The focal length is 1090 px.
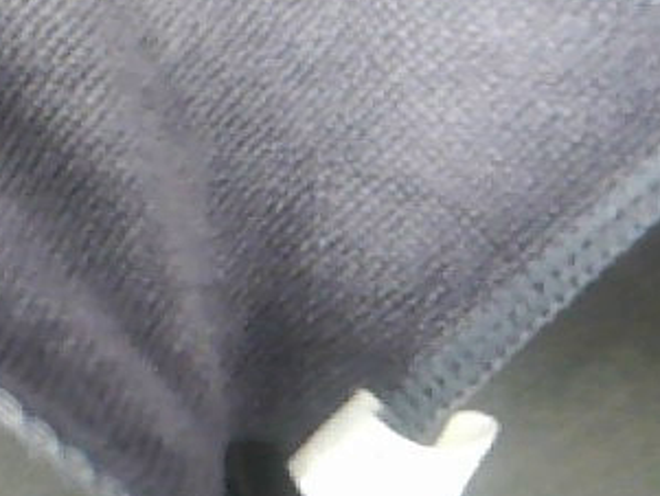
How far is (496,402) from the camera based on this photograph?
0.576ft

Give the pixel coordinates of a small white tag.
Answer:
(397,481)

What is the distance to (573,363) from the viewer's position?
16.8 cm

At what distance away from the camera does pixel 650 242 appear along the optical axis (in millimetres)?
154

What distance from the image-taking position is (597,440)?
0.174 metres
